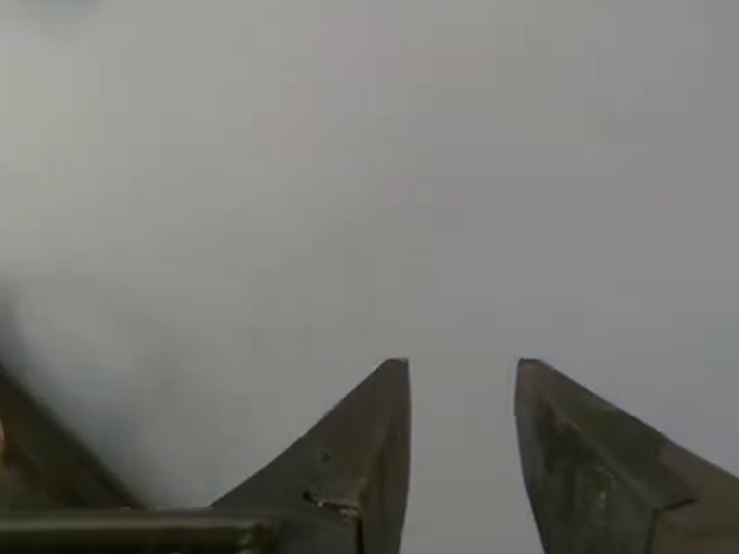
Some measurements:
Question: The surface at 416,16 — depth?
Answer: 23.5 cm

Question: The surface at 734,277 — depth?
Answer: 21.3 cm

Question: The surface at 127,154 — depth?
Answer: 26.0 cm

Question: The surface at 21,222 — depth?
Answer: 27.0 cm

